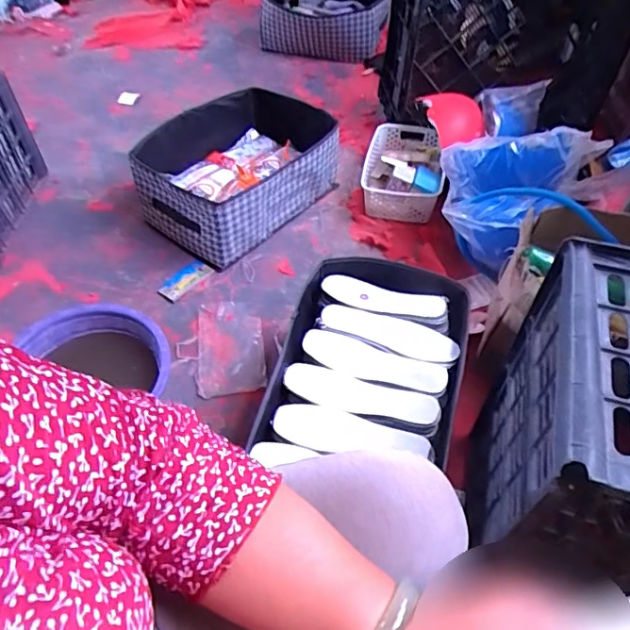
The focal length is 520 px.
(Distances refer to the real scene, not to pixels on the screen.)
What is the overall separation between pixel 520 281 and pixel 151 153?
0.944 meters

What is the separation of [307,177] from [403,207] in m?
0.236

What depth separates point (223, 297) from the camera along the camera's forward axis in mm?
1136

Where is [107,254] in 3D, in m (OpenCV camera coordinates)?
(-0.508, -0.149, 1.279)

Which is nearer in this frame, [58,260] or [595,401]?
[595,401]

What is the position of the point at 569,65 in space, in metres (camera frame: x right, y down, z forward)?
(0.734, -0.720, 1.511)

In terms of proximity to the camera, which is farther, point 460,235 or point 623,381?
point 460,235

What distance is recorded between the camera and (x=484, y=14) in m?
1.290

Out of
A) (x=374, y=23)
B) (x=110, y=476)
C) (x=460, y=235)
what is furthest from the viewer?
(x=374, y=23)

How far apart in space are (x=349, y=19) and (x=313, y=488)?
5.391ft

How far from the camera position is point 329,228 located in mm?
1322

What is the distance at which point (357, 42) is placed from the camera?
1.756 m

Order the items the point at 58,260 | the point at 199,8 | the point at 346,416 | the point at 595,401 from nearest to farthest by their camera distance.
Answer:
1. the point at 595,401
2. the point at 346,416
3. the point at 58,260
4. the point at 199,8

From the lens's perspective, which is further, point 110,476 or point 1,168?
point 1,168

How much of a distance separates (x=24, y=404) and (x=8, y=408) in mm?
10

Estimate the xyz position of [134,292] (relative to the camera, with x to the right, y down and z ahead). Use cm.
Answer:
(-40.6, -5.0, 117.7)

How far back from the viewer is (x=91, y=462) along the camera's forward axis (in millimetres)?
291

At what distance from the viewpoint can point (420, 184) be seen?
4.084ft

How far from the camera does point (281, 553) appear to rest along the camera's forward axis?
316 millimetres

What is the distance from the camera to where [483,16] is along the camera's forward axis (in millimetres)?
1293

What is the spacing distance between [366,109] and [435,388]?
3.615 feet

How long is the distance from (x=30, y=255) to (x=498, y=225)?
1087mm

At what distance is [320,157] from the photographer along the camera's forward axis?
3.995 feet
